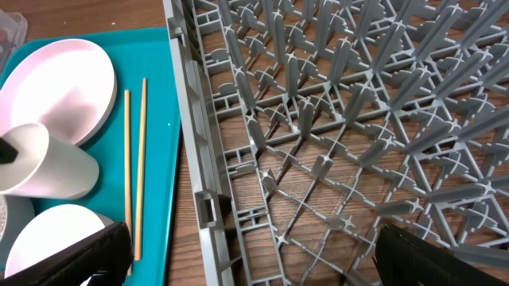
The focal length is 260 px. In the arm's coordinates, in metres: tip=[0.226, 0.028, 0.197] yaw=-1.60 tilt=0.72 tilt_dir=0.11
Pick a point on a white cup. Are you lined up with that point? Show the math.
White cup: at (52, 171)
Spot straight below the gripper: (275, 224)
Error right in the picture ≈ -0.229 m
Error up in the picture ≈ 0.051 m
Picture right, in the arm's axes = (cos(yaw), sin(yaw)) = (cos(-1.60), sin(-1.60)) = (-0.029, -1.000)
Picture up, in the arm's axes = (-sin(yaw), cos(yaw)) = (1.000, -0.029)
Move = error right * picture right + error up * picture up = -0.229 * (-0.029, -1.000) + 0.051 * (1.000, -0.029) = (0.058, 0.228) m
Target = tip + move = (0.226, 0.028) + (0.058, 0.228) = (0.284, 0.256) m
Distance to move = sqrt(0.058^2 + 0.228^2) = 0.235 m
Lined up (within 0.02 m)? 0.235 >= 0.02, so no
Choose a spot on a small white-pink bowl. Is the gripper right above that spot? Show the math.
Small white-pink bowl: at (59, 90)
Spot straight below the gripper: (275, 224)
Error right in the picture ≈ -0.322 m
Error up in the picture ≈ 0.190 m
Picture right, in the arm's axes = (cos(yaw), sin(yaw)) = (cos(-1.60), sin(-1.60)) = (-0.029, -1.000)
Picture up, in the arm's axes = (-sin(yaw), cos(yaw)) = (1.000, -0.029)
Move = error right * picture right + error up * picture up = -0.322 * (-0.029, -1.000) + 0.190 * (1.000, -0.029) = (0.199, 0.316) m
Target = tip + move = (0.226, 0.028) + (0.199, 0.316) = (0.425, 0.344) m
Distance to move = sqrt(0.199^2 + 0.316^2) = 0.373 m
Lined up (within 0.02 m)? 0.373 >= 0.02, so no
